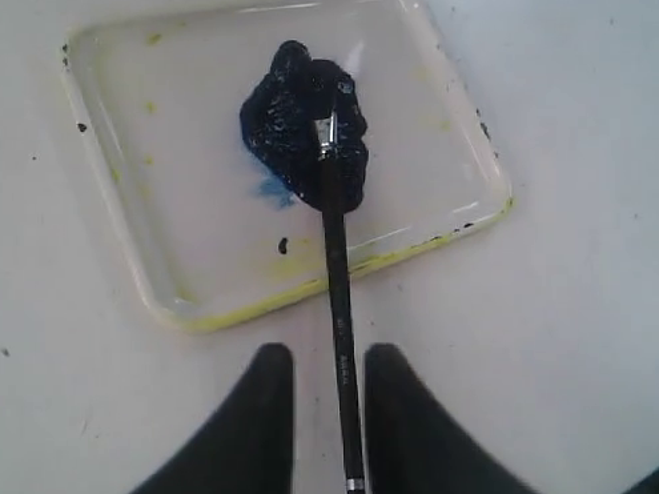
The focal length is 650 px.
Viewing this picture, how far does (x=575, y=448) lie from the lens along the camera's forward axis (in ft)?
1.355

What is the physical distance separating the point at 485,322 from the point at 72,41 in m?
0.296

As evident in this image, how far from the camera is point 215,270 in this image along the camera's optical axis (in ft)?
1.181

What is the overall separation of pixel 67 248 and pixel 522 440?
0.925 ft

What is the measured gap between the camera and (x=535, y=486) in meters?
0.394

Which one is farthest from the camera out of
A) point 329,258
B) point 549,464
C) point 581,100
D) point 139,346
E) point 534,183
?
point 581,100

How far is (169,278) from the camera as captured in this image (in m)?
0.349

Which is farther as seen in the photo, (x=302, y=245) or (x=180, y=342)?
(x=302, y=245)

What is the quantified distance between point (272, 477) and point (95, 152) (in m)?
0.300

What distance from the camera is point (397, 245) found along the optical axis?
40.3 cm

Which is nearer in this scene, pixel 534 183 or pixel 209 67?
pixel 209 67

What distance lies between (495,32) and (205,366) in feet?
1.118

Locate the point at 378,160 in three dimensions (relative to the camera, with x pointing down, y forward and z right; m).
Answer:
(-0.056, 0.425, 0.032)

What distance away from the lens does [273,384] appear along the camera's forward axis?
0.328 feet

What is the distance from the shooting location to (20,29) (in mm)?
363

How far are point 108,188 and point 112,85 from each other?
0.216 ft

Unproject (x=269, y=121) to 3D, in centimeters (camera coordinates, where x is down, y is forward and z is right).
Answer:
(-7.7, 39.8, -3.7)

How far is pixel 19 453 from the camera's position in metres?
0.303

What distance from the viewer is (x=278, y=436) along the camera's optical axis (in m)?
0.093

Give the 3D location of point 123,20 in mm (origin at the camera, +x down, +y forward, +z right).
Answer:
(-133, 381, -122)

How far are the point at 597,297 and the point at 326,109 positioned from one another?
22.6cm

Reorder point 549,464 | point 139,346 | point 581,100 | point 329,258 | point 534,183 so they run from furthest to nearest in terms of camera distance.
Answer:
point 581,100
point 534,183
point 549,464
point 329,258
point 139,346
